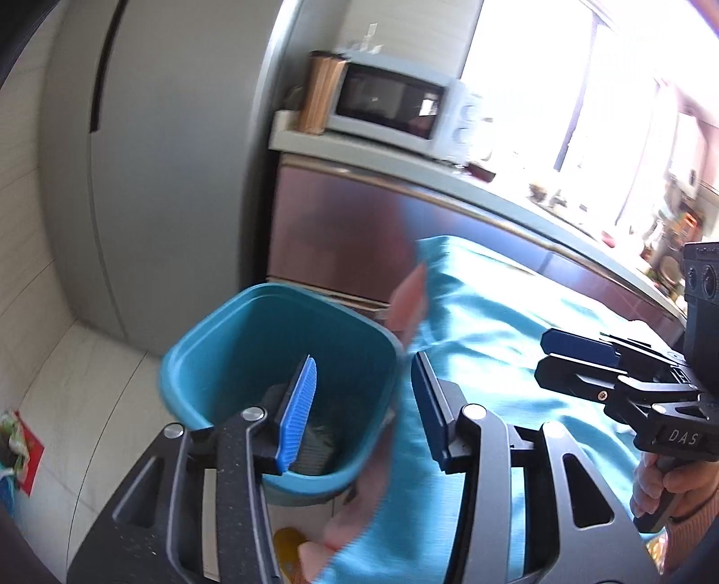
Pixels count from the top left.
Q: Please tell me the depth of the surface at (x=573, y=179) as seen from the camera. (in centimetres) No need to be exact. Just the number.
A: 92
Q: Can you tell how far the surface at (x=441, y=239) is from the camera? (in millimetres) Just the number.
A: 428
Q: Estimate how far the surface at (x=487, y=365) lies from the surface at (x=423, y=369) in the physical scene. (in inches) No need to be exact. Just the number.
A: 5
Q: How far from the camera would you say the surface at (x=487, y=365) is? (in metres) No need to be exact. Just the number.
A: 0.21
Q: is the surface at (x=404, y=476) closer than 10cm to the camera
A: No.
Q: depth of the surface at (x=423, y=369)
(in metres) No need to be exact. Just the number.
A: 0.10
